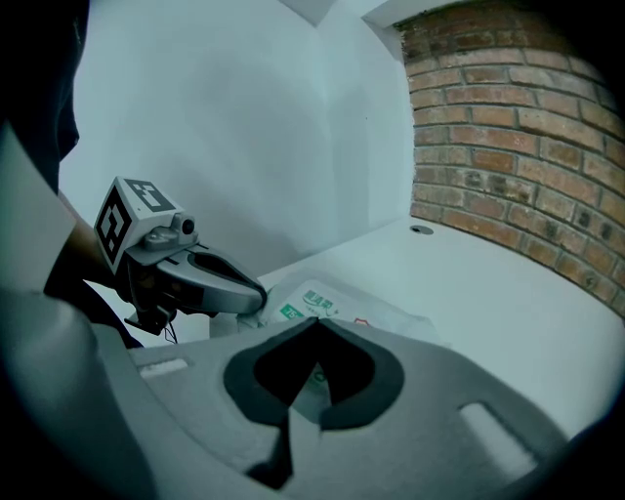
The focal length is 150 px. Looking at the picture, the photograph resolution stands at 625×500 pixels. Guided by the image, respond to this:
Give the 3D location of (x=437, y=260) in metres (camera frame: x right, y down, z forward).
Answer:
(0.246, 0.024, 0.254)

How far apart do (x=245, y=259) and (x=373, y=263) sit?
1.134 feet

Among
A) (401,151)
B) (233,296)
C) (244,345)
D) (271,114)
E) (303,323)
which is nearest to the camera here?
(244,345)

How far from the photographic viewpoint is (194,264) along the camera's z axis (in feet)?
0.399

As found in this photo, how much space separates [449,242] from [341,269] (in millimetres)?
296

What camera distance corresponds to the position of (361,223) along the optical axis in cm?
44.0

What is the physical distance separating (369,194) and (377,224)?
99 millimetres

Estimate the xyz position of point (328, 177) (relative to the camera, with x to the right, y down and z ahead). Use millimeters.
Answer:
(34, -208, 408)

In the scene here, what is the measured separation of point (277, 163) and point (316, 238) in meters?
0.251

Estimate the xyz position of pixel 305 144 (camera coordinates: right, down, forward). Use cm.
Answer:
(-3.1, -27.5, 34.2)

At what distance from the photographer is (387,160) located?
356mm

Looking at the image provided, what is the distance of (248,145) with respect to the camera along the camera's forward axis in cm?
29.2

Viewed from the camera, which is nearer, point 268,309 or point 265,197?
point 268,309

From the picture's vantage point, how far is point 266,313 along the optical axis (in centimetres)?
13.5

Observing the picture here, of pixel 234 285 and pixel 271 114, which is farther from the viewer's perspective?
pixel 271 114

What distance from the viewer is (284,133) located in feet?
1.020

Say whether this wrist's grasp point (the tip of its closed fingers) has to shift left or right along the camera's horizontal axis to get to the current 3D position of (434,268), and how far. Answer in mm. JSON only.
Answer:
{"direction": "right", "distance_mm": 229}

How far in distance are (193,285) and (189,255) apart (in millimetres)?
48

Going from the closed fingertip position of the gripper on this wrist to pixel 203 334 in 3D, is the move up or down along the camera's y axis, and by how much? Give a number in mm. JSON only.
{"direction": "down", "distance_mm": 71}

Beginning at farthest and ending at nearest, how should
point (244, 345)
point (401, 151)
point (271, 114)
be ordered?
1. point (401, 151)
2. point (271, 114)
3. point (244, 345)

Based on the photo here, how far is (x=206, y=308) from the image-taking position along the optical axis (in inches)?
4.37

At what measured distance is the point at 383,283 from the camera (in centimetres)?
22.8

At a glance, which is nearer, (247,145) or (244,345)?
(244,345)

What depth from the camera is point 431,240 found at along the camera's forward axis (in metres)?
0.321

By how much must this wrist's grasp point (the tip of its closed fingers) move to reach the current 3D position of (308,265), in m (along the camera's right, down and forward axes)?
(-0.011, -0.019, 0.194)

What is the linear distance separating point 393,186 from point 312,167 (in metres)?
0.248

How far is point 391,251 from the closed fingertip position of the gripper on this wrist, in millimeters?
264
